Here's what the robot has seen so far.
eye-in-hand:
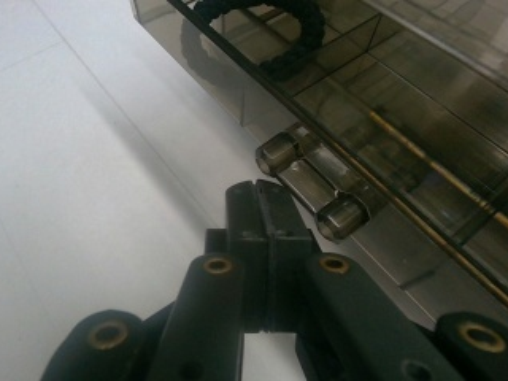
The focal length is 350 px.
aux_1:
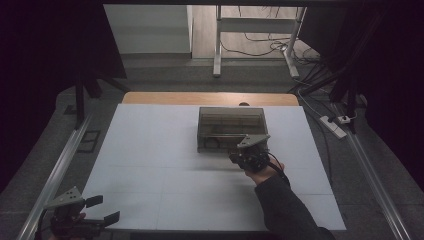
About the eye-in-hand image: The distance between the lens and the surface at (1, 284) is 159 mm.
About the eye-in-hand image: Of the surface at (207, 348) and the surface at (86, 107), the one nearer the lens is the surface at (207, 348).
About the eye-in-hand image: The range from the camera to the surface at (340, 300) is 64 mm.
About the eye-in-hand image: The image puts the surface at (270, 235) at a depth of 84 mm.
